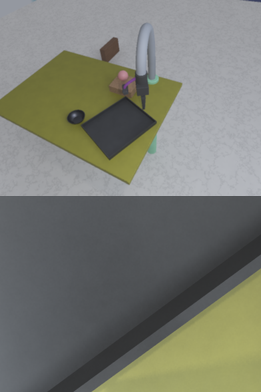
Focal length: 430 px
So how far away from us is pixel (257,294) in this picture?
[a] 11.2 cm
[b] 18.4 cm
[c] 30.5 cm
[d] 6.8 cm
[b] 18.4 cm

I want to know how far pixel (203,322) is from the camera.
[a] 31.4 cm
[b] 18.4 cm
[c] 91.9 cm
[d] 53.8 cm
[b] 18.4 cm

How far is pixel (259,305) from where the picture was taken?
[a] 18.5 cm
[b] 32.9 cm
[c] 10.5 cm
[a] 18.5 cm

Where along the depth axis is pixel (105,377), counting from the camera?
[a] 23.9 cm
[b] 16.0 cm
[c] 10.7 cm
[b] 16.0 cm

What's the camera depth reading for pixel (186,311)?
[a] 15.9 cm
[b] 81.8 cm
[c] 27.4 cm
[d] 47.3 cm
[a] 15.9 cm

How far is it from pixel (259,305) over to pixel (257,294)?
0.5 cm.

